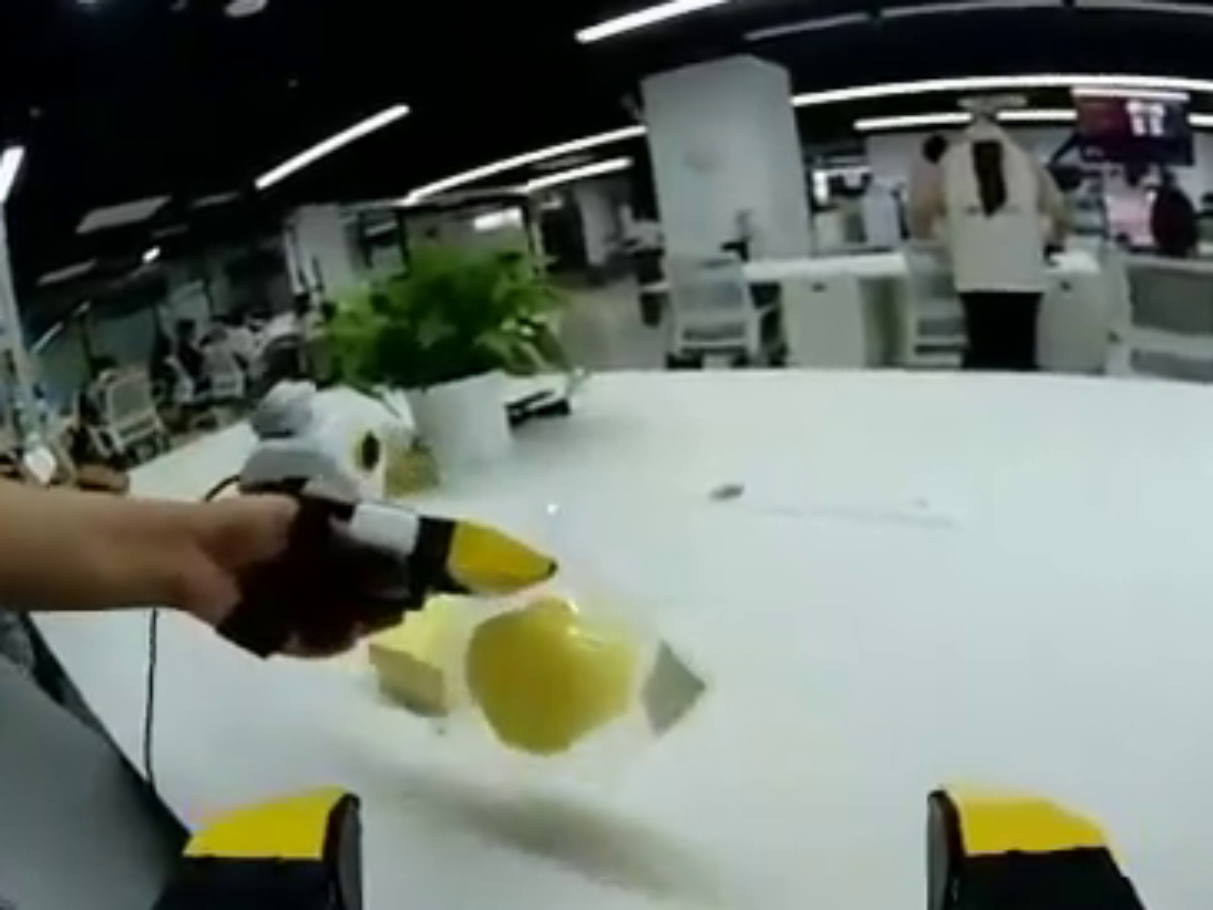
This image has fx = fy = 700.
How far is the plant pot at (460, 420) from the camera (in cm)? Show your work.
Real size: about 13.0 cm
Edges: (420, 436), (508, 416)
Apparent size = sqrt((508 - 420)^2 + (436 - 416)^2) = 90 px
Depth = focal length * real size / apparent size = 700 * 13.0 / 90 = 101.1 cm
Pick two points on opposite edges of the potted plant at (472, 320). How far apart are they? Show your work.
Real size: about 26.0 cm
Edges: (405, 395), (527, 259)
Apparent size = sqrt((527 - 405)^2 + (395 - 259)^2) = 183 px
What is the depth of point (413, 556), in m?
0.324
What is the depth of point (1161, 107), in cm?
215.7
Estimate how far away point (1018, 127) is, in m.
4.992
